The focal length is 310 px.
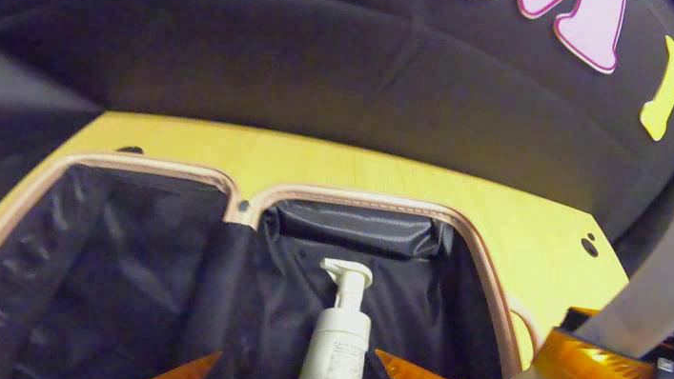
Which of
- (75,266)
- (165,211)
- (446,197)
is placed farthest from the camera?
(446,197)

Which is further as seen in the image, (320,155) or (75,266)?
(320,155)

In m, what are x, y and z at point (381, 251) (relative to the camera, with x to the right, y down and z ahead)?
(0.047, 0.072, 0.305)

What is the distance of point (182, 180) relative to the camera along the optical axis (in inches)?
11.71

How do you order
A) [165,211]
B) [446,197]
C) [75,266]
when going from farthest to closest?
[446,197] → [165,211] → [75,266]

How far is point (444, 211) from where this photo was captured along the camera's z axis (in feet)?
1.04

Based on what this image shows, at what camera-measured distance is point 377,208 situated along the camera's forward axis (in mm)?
311

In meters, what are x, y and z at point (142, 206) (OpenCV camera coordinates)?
(-0.198, 0.015, 0.266)

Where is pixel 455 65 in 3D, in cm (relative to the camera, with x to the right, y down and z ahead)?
(15.4, -18.2, 34.1)

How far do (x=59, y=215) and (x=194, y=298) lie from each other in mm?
192

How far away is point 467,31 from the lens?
0.977ft

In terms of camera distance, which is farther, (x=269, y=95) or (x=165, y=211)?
(x=269, y=95)

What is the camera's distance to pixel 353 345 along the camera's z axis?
0.621 feet

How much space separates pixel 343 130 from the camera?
469 mm

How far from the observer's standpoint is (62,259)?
0.624ft

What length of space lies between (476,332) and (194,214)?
0.30m

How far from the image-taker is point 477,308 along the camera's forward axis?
243mm

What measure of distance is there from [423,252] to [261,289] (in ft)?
0.57

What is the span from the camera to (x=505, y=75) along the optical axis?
0.34 m

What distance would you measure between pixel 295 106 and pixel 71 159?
0.31 meters

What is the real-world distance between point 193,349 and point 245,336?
0.146 ft

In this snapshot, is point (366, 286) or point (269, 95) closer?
point (366, 286)

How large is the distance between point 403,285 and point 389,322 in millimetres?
50
